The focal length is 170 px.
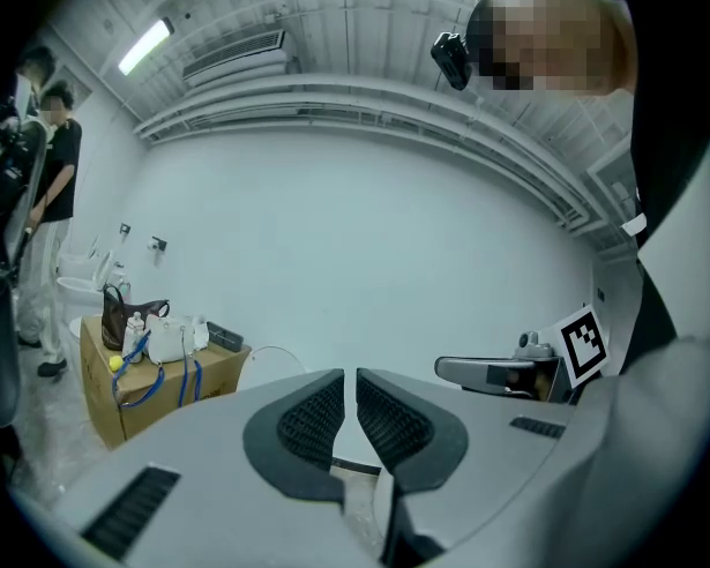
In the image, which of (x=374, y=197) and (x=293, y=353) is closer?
(x=293, y=353)

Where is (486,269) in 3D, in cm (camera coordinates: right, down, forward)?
(101.3, -11.3, 116.4)

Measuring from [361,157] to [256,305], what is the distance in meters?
1.45

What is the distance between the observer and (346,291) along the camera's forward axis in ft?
3.69

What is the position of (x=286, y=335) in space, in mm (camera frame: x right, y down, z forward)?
(-449, 340, 1080)

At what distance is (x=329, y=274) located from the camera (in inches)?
44.97

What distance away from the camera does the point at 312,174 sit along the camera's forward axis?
1.27 metres

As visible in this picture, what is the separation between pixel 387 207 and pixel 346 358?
3.608 feet

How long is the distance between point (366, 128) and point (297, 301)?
155.2 centimetres

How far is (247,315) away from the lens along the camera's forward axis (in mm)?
1096

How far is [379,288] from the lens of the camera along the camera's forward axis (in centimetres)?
113.3

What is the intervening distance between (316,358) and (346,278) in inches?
21.92

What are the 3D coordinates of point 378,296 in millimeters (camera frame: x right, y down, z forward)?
(150, 79, 1125)

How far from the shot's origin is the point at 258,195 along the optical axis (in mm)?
1237

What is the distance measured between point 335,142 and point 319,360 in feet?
5.93

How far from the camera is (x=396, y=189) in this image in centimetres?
125.0

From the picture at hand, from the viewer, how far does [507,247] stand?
1.20 meters

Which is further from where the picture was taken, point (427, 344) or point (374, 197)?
point (374, 197)

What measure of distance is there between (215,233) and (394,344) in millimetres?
1635

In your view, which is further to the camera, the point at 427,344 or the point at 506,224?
the point at 506,224

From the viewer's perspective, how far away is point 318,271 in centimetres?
114.4
